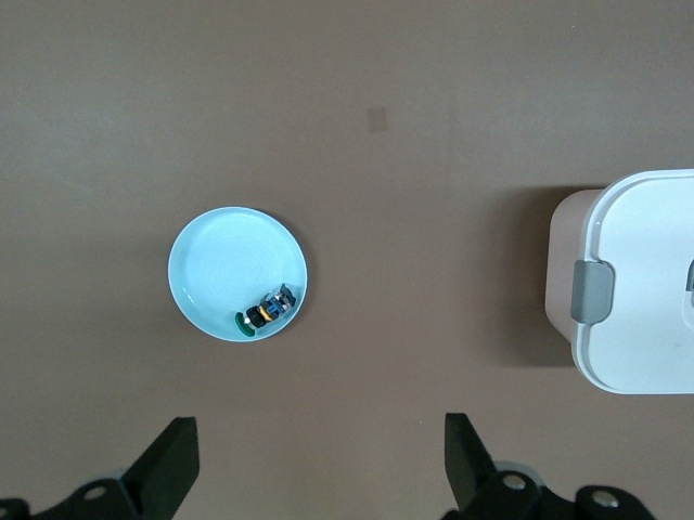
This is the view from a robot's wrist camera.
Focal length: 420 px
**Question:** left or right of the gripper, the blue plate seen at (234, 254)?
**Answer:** Left.

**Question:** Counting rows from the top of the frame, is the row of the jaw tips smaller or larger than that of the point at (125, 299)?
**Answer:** Larger.

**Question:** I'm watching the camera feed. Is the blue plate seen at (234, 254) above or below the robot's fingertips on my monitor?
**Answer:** Above.

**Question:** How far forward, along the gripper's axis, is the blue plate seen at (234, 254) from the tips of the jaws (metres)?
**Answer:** 0.404 metres.

